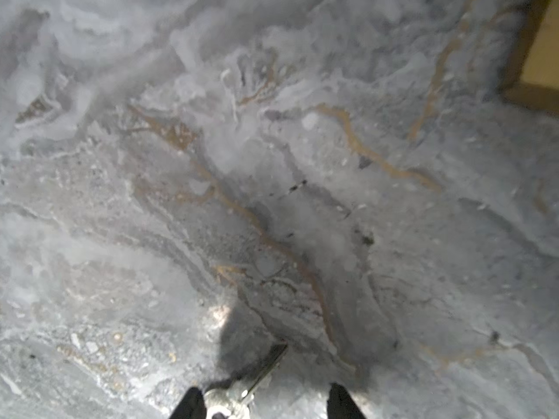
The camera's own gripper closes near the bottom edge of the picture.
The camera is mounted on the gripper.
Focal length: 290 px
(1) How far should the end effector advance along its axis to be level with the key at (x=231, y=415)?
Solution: about 1.0cm
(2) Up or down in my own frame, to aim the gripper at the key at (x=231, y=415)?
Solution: down
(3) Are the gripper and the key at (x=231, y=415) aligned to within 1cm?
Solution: no
